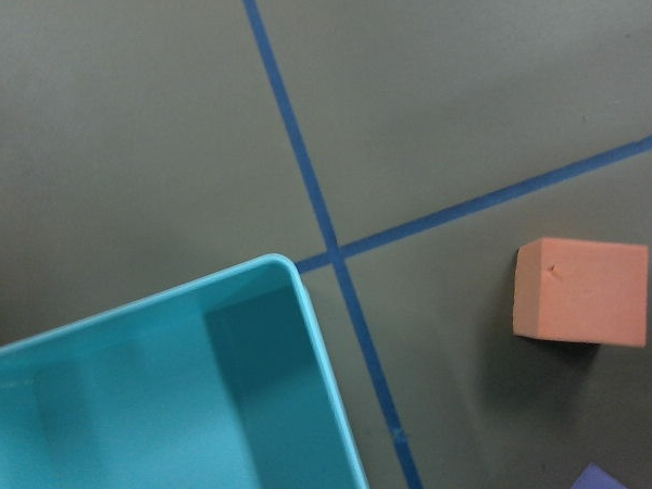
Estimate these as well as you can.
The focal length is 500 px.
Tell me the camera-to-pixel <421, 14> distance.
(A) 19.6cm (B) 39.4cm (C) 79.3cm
(B) 39.4cm
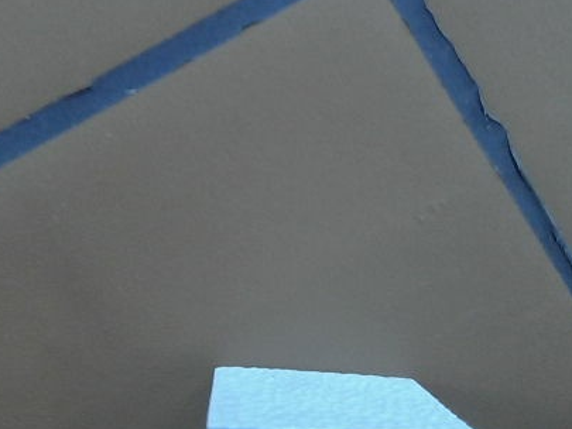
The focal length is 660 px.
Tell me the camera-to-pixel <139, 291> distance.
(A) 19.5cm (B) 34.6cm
(A) 19.5cm
